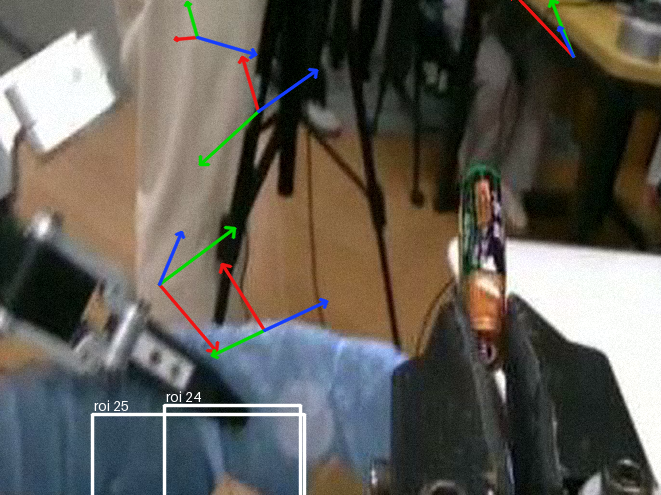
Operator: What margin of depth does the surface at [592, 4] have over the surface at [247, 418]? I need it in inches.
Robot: ~54.1 inches
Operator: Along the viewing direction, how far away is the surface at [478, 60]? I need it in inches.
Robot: ~86.7 inches
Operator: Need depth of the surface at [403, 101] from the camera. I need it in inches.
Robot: ~107.7 inches
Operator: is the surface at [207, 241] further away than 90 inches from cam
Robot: no
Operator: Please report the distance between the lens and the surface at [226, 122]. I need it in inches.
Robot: ~40.9 inches
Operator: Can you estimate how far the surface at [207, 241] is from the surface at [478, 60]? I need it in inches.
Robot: ~54.6 inches
